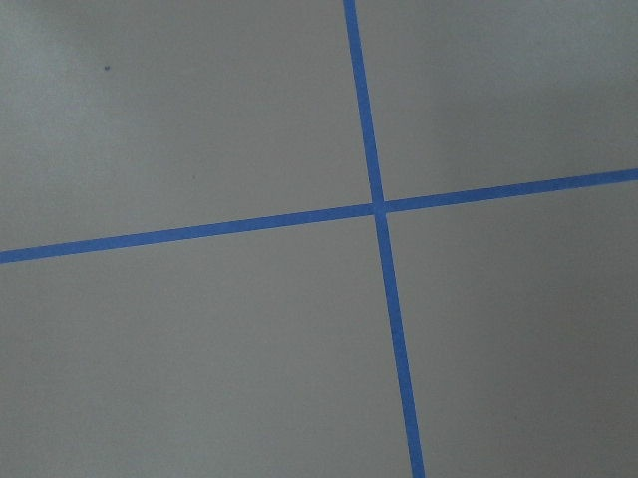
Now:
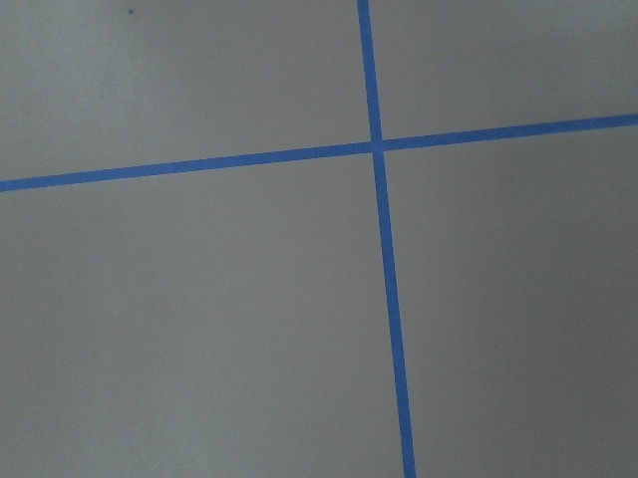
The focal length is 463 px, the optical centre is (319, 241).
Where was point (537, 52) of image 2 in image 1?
[539, 106]
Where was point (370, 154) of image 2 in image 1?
[372, 216]
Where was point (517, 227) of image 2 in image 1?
[529, 289]
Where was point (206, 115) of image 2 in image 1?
[194, 178]
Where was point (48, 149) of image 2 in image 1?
[16, 220]
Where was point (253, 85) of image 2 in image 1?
[244, 145]
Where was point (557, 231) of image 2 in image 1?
[570, 292]
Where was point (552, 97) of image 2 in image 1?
[557, 152]
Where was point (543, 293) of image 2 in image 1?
[560, 357]
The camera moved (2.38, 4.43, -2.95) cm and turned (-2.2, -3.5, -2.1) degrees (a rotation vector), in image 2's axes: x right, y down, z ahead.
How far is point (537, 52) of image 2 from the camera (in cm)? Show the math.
Same point in image 1: (539, 106)
Lens distortion: small
Without the rotation = (539, 106) rotated by (2.2, 3.5, 2.1) degrees = (583, 91)
Parallax in x = 583 − 537 = 46 px
Pixels from centre = 583 − 319 = 264 px
Depth = (focal length × move right − pixels from centre × move ahead) ÷ parallax = (463 × 2.38 − 264 × (-2.95)) ÷ 46 = (1101.94 − (-778.8)) ÷ 46 = 1880.74 ÷ 46 = 40.9 cm
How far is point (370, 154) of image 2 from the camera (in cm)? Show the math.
Same point in image 1: (372, 216)
Lens distortion: small
Without the rotation = (372, 216) rotated by (2.2, 3.5, 2.1) degrees = (402, 200)
Parallax in y = 200 − 154 = 46 px
Pixels from centre = 200 − 241 = -41 px
Depth = (focal length × move down − pixels from centre × move ahead) ÷ parallax = (463 × 4.43 − (-41) × (-2.95)) ÷ 46 = (2051.09 − 120.95) ÷ 46 = 1930.14 ÷ 46 = 42.0 cm
